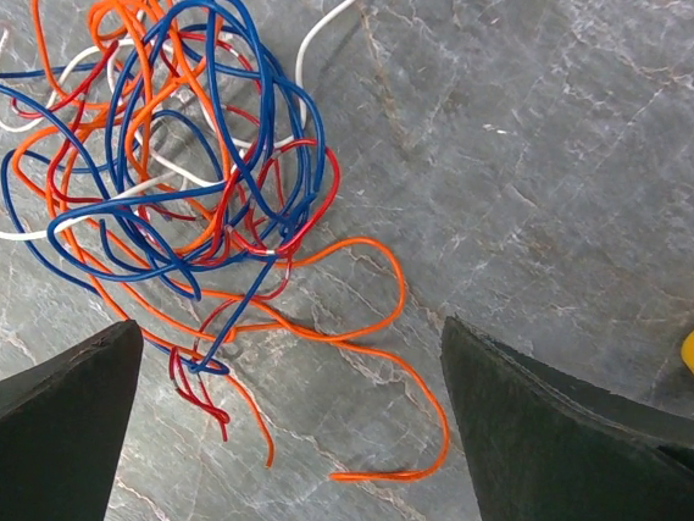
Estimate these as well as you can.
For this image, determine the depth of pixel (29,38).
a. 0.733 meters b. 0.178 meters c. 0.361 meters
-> b
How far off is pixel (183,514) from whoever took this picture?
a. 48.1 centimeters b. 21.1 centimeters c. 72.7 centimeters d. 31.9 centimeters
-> b
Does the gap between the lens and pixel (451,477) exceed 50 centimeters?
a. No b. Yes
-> a
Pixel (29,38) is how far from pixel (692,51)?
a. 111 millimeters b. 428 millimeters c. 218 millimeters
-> c
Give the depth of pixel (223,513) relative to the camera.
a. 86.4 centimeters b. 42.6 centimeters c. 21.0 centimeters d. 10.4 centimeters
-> c
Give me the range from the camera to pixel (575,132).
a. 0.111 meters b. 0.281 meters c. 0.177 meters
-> c
